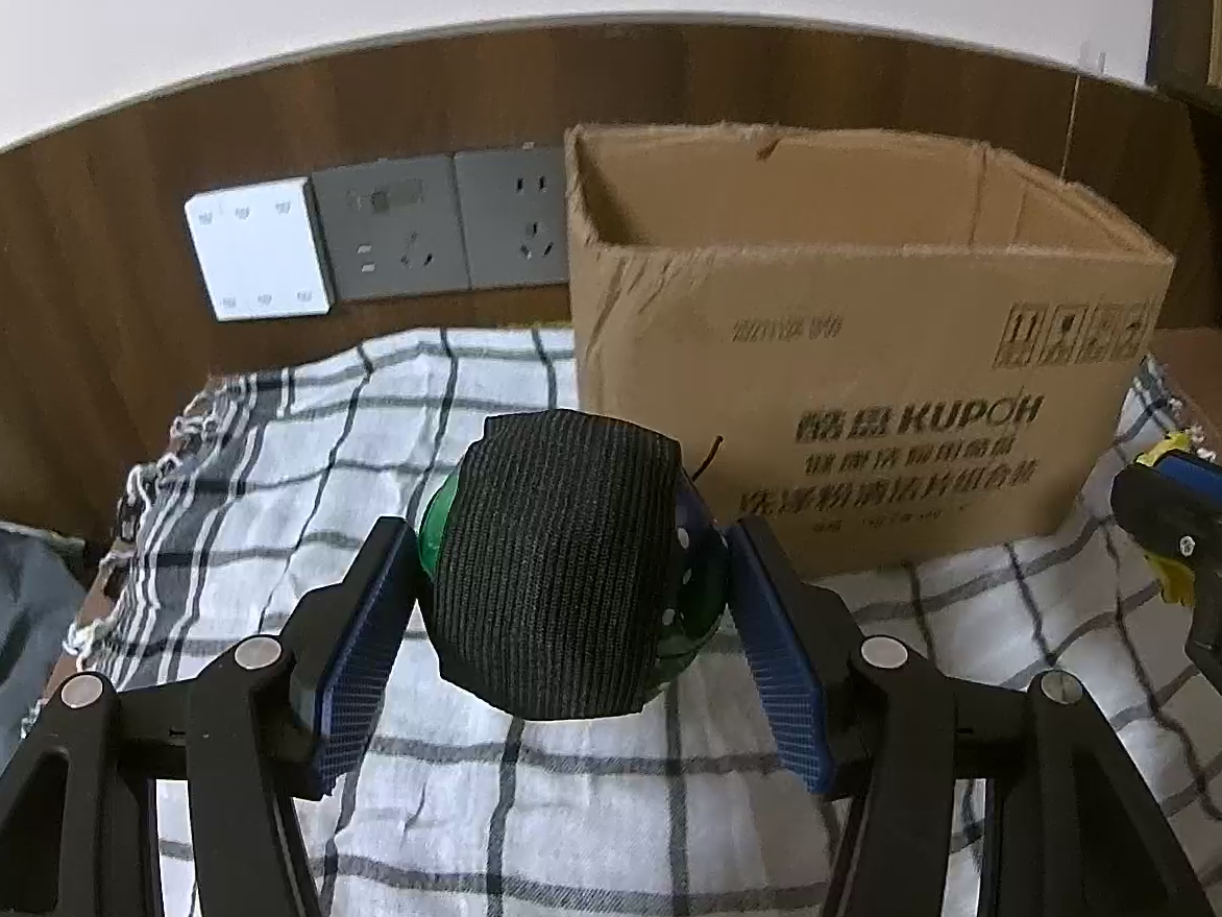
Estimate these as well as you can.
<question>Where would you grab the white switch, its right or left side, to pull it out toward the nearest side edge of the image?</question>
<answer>left</answer>
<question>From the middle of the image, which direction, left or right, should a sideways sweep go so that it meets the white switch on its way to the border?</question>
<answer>left</answer>
